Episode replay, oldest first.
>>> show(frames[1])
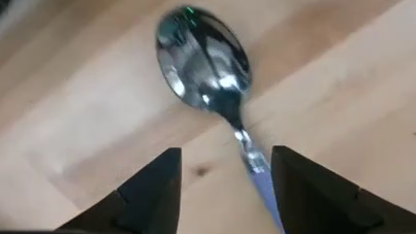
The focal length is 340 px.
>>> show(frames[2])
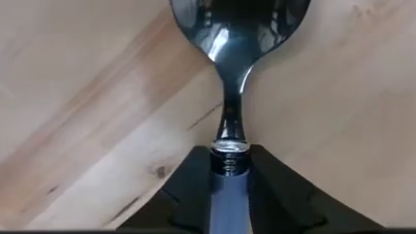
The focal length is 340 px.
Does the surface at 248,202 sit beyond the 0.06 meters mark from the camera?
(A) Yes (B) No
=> A
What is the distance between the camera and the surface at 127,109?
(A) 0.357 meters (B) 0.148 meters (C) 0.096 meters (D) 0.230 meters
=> C
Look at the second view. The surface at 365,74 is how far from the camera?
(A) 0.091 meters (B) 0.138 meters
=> A
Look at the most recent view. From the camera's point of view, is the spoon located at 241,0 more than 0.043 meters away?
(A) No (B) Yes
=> B
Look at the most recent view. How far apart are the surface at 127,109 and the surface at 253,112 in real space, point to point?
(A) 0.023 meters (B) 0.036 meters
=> B
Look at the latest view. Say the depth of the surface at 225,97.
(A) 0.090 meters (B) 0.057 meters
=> A
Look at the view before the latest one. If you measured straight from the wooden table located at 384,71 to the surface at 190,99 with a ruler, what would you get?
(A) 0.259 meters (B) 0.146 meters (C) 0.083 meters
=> C
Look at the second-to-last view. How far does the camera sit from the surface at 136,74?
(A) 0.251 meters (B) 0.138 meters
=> B
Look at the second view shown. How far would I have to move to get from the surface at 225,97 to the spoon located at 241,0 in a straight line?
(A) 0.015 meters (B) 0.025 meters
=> B
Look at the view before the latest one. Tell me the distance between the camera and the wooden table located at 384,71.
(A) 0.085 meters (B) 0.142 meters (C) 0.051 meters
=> B
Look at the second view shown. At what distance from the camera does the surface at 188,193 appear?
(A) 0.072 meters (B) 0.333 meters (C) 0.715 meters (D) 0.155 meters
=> A
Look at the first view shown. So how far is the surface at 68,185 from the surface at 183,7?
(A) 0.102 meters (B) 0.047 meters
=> A
